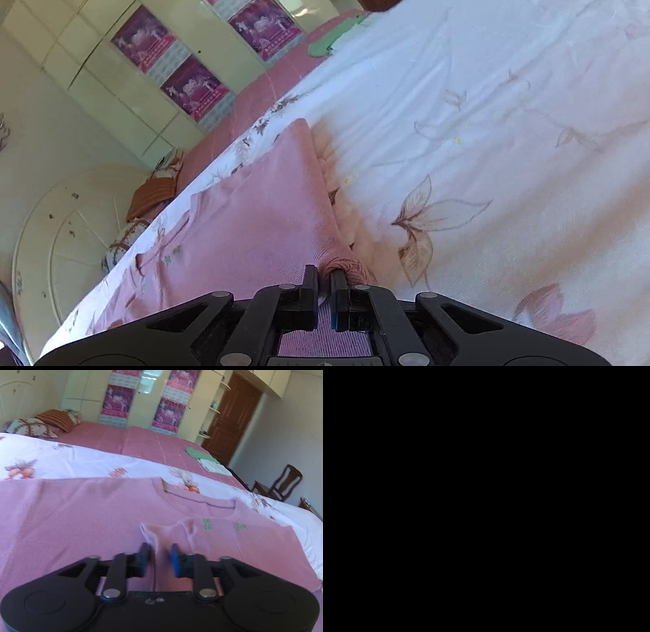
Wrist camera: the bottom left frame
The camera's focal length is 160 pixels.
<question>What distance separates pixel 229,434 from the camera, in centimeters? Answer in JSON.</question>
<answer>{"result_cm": 285}</answer>
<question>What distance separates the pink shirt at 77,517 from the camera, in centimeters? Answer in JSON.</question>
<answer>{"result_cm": 16}</answer>
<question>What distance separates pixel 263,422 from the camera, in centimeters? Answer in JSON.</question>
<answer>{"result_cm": 244}</answer>
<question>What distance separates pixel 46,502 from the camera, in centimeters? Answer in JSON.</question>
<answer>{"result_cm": 16}</answer>
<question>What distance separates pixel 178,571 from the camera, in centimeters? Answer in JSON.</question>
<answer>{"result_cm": 10}</answer>
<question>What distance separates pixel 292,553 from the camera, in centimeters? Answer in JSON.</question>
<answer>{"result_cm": 24}</answer>
